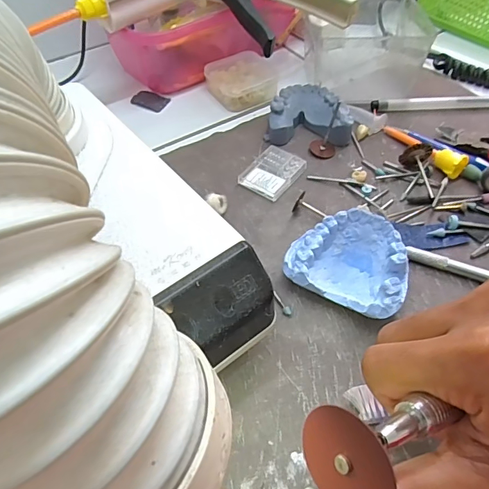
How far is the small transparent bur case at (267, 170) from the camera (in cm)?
32.5
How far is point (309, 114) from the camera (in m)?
0.341
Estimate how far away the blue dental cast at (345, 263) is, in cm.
25.7
